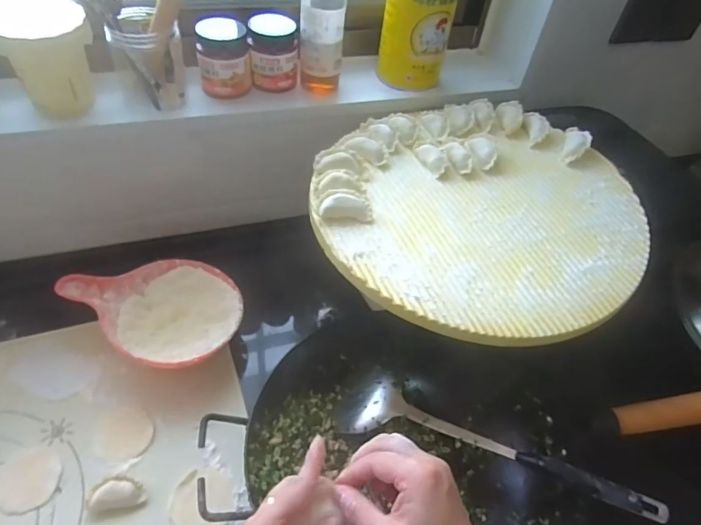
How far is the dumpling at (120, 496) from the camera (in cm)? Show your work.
Edge pixels: (85, 500), (146, 492)
Real size ≈ 6.5 cm
Size in the image = √((146 − 85)² + (500 − 492)²) = 62 px
Focal length ≈ 490 px
Distance from the camera = focal length × real size / size in the image = 490 × 6.5 / 62 = 51.4 cm
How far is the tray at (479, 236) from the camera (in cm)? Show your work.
Edge pixels: (310, 221), (648, 223)
Real size ≈ 40.7 cm
Size in the image = √((648 − 310)² + (223 − 221)²) = 338 px
Distance from the camera = focal length × real size / size in the image = 490 × 40.7 / 338 = 59.0 cm
